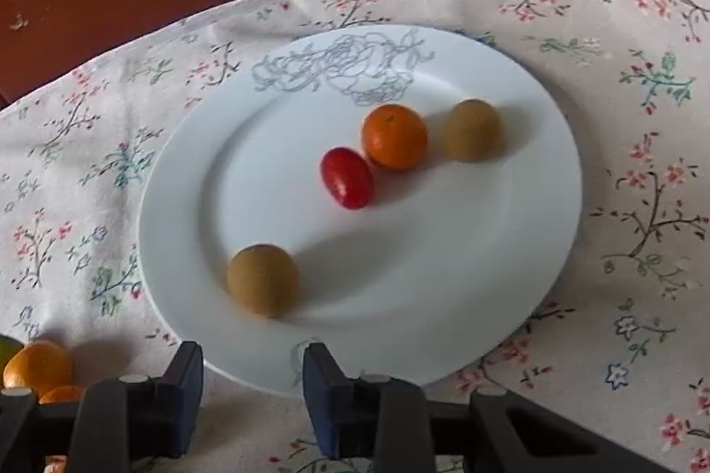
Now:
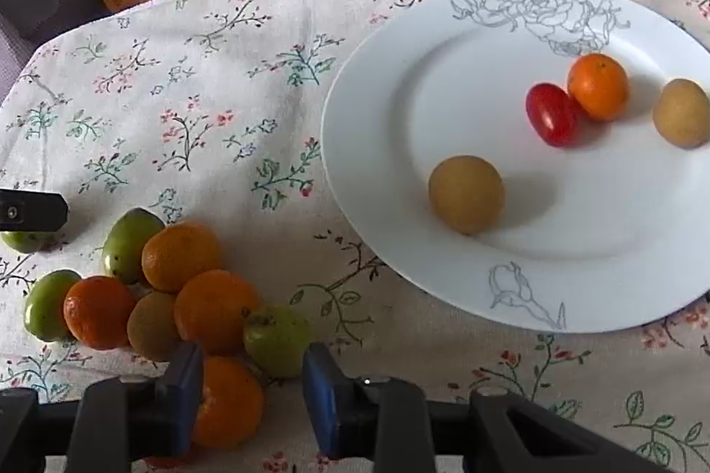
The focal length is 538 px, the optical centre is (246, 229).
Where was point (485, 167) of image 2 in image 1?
[274, 252]
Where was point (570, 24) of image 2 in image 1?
[373, 70]
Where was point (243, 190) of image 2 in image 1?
[84, 301]
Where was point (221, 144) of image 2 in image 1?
[63, 257]
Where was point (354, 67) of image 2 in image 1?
[165, 162]
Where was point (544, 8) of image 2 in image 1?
[345, 59]
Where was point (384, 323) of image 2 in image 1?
[211, 409]
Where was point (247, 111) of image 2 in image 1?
[82, 221]
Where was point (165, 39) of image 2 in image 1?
[13, 153]
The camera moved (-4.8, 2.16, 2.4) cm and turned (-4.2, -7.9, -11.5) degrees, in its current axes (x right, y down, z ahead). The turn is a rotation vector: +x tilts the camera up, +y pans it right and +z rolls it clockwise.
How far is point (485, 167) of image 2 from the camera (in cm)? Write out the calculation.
Same point in image 1: (274, 252)
Lens distortion: too large to triangulate
Depth by eye: about 17.7 cm
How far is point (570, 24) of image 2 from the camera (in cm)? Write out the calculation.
Same point in image 1: (373, 70)
Lens distortion: too large to triangulate
Depth by eye: about 22.5 cm
